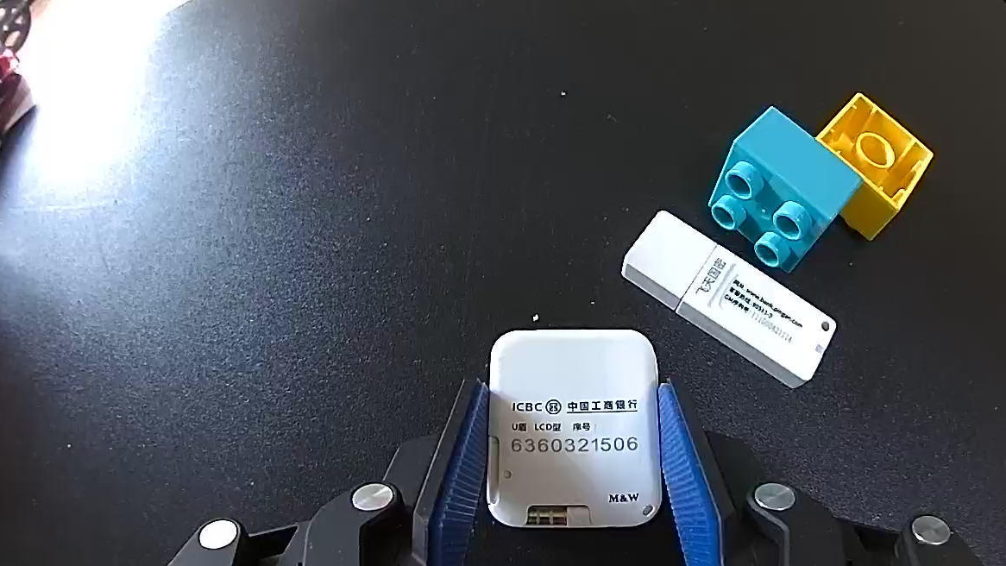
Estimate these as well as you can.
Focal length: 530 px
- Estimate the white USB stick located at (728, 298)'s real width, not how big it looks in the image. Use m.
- 0.021 m.
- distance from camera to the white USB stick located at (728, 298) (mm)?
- 129 mm.
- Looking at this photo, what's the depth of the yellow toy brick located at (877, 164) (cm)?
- 13.3 cm.
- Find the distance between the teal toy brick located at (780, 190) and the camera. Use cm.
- 12.2 cm.
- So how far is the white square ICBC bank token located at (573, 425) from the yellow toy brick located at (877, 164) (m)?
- 0.111 m.
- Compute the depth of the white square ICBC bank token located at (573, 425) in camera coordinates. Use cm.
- 11.6 cm.
